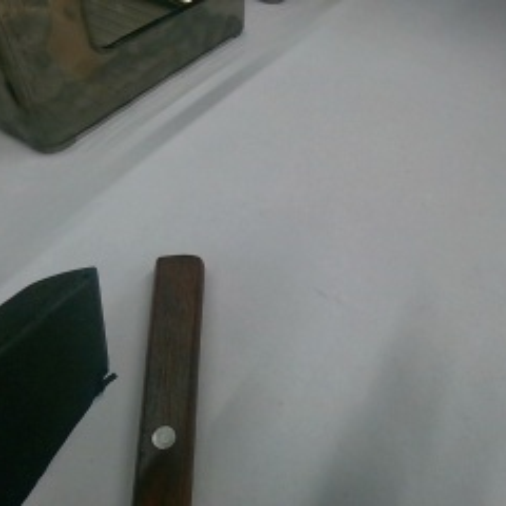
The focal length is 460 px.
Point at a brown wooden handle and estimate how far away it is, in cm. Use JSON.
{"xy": [165, 464], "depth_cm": 11.3}
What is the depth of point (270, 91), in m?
0.237
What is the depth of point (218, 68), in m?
0.247
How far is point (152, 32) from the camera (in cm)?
20.9
